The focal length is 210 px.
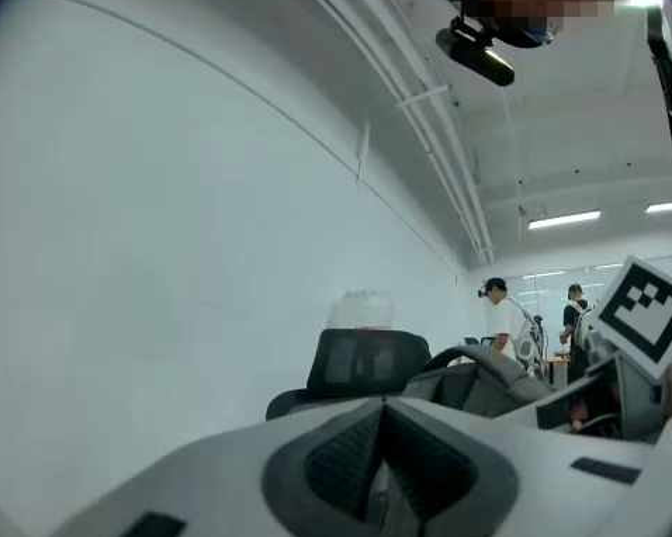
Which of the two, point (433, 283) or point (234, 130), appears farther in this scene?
point (433, 283)

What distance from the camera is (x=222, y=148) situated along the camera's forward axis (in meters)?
0.703

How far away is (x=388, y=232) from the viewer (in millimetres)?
1459

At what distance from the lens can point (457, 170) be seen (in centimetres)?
180.1

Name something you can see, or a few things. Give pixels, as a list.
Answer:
- bag (480, 385)

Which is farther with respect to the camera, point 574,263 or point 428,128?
point 574,263

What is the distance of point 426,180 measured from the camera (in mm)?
2370

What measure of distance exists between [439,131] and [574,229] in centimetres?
345.9

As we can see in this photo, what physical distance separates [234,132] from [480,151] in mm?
2994

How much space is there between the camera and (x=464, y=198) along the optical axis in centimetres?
198.8

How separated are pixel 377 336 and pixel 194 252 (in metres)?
0.572

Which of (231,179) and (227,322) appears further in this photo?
(231,179)

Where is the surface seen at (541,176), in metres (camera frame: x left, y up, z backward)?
(-3.076, 1.588, -2.265)

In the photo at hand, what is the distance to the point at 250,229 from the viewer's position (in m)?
0.742

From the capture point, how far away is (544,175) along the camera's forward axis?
7.273ft

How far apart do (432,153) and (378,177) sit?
1.851 feet

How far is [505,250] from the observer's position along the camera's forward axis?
10.568 ft

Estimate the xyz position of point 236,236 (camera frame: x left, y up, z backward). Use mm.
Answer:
(328, 108, -701)
